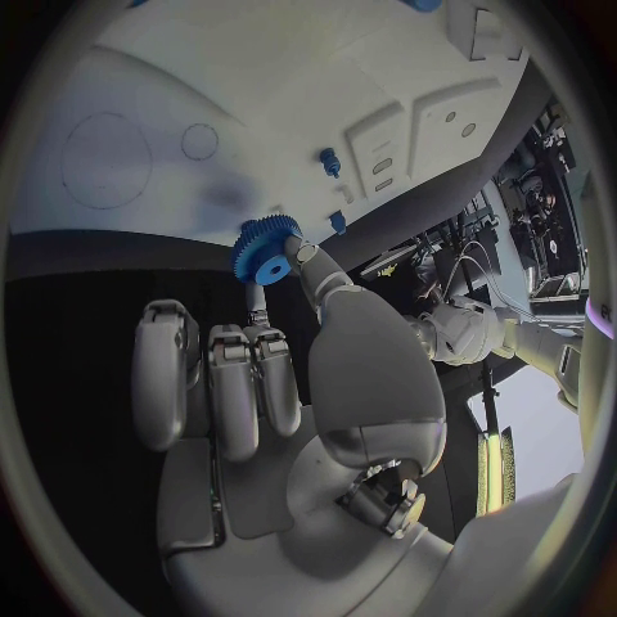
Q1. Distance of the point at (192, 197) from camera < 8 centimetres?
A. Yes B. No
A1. B

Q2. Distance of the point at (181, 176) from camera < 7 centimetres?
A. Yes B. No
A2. B

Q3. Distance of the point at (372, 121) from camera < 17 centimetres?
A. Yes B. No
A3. A

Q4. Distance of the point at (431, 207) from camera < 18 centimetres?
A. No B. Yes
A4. A

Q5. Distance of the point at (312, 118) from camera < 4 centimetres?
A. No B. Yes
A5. A

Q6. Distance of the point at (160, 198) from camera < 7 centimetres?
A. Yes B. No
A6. B

